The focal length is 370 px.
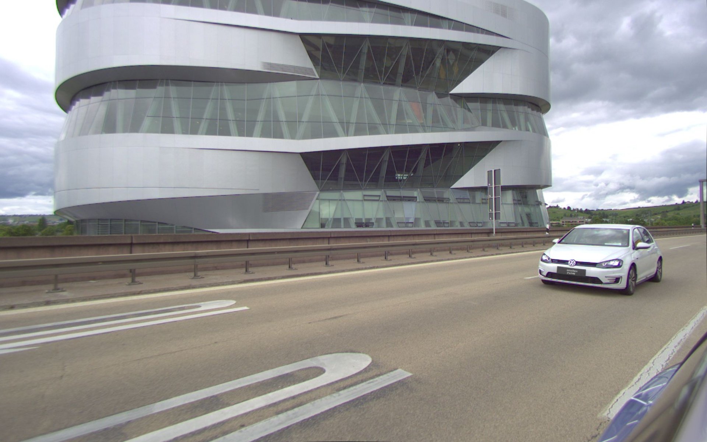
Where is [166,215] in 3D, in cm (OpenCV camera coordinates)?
(-2080, -13, 4169)

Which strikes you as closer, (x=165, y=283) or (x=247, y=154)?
(x=165, y=283)

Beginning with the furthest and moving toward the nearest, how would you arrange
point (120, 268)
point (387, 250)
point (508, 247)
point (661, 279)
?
point (508, 247), point (387, 250), point (661, 279), point (120, 268)

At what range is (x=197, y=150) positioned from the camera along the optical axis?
41.3 metres

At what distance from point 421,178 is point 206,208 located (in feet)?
95.0

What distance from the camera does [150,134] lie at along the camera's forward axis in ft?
132

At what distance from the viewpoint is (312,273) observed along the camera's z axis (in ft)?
32.8

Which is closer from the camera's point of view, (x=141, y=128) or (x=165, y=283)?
(x=165, y=283)

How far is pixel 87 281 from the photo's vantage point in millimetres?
8131

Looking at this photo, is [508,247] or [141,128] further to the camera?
[141,128]

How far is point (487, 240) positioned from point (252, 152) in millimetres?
32460

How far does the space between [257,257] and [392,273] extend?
3.71m

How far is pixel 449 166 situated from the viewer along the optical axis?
53.8 m

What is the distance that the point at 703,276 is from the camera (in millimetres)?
9969

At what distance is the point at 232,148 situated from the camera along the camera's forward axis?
41.9 meters

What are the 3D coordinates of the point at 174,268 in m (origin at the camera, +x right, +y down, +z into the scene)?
(-4.51, 1.28, 9.47)

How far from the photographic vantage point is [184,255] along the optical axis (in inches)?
332

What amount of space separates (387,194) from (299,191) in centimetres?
1243

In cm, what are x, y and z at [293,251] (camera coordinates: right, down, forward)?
(-156, 95, 1031)

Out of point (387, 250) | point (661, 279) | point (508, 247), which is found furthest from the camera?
point (508, 247)

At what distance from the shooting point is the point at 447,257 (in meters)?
14.0

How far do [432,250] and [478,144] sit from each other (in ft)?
140

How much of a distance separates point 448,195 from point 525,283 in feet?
155
